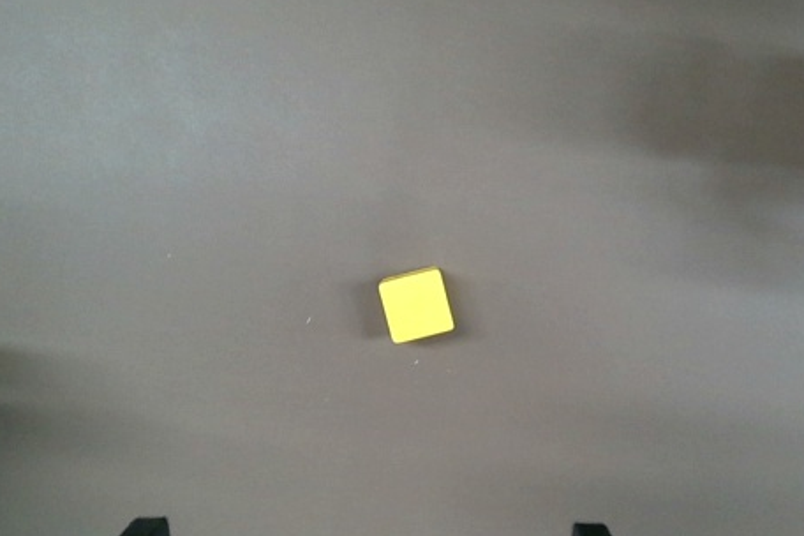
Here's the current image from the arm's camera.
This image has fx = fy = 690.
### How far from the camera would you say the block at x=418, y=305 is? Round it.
It's roughly 54 centimetres from the lens.

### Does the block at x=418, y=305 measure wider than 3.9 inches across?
no

